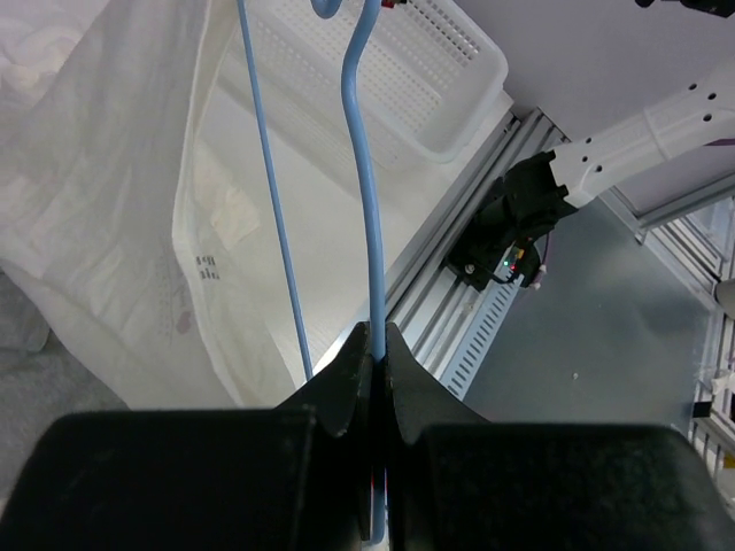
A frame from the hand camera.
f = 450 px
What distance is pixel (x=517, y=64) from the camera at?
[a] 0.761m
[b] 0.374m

[a] 0.761m

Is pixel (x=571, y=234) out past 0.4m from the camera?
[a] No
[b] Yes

[b] Yes

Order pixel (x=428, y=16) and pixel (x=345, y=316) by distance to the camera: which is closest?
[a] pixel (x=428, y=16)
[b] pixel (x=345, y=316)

[b] pixel (x=345, y=316)

